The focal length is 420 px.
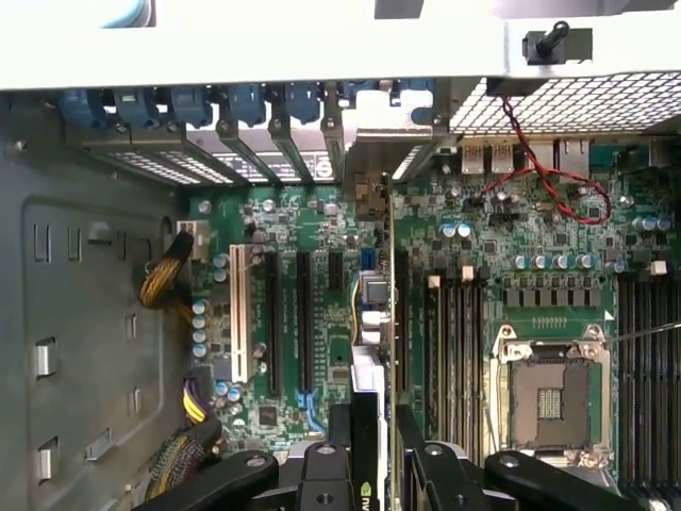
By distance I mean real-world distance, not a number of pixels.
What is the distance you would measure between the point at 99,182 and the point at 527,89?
0.589 ft

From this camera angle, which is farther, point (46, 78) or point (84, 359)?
point (84, 359)

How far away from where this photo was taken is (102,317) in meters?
0.191

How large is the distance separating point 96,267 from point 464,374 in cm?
21.7

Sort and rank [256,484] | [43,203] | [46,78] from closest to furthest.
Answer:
[256,484] → [46,78] → [43,203]

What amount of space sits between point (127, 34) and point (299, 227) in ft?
0.541

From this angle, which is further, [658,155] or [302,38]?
[658,155]

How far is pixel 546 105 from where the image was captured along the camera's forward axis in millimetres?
185

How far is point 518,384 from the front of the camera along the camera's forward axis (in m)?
0.266

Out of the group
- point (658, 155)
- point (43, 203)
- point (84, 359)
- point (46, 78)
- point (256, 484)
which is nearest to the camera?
point (256, 484)

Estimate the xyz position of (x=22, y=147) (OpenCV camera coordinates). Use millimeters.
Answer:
(-110, -39, 144)

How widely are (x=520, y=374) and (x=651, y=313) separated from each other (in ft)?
0.300

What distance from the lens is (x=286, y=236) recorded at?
272mm

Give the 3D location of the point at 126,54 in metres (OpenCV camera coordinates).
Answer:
(-0.060, -0.058, 0.117)

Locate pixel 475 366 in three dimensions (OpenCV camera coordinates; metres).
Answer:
(0.086, 0.068, 0.266)

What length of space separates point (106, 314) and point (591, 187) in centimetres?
28.8

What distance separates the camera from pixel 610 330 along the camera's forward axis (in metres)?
0.266

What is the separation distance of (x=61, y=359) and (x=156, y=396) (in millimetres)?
87

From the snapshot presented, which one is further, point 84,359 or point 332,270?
point 332,270

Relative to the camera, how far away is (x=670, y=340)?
26.3 centimetres

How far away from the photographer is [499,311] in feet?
0.878

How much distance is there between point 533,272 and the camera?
267 millimetres

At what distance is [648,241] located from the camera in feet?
0.867
